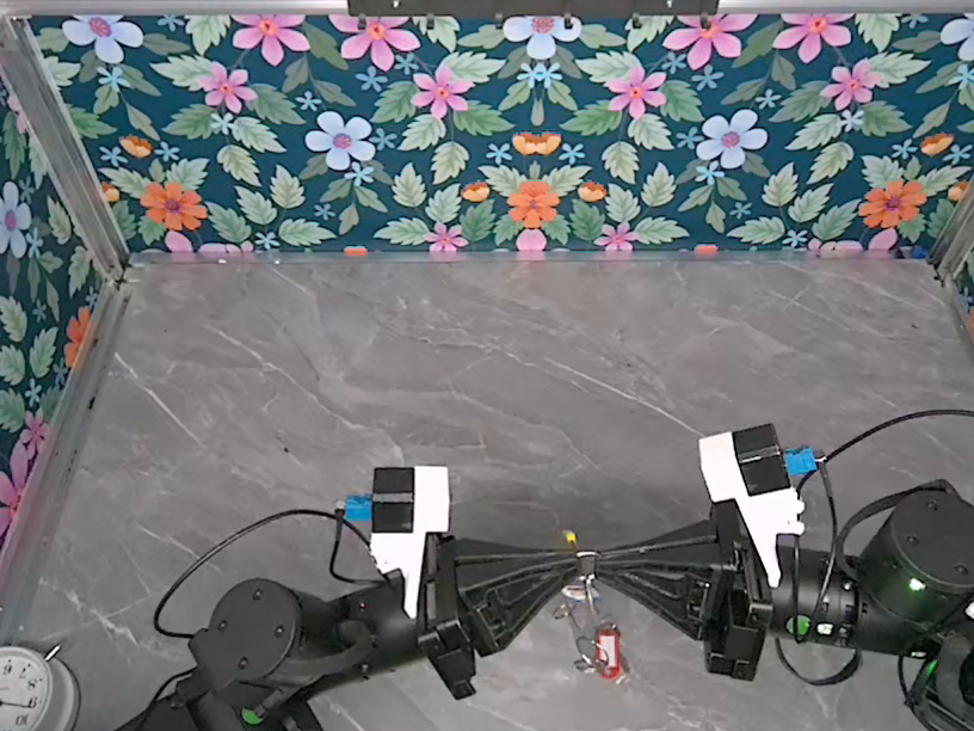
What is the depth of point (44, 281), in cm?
111.1
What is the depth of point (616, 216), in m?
1.221
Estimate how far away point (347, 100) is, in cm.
107.7
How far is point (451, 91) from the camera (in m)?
1.065
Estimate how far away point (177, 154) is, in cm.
113.4
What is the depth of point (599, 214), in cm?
121.9
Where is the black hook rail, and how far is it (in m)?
(574, 1), 0.933 m
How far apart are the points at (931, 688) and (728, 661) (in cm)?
11.2
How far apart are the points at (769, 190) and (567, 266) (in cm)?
29.3
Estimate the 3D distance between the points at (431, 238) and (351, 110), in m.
0.230
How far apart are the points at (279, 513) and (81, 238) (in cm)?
87.8
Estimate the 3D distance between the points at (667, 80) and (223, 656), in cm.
83.1
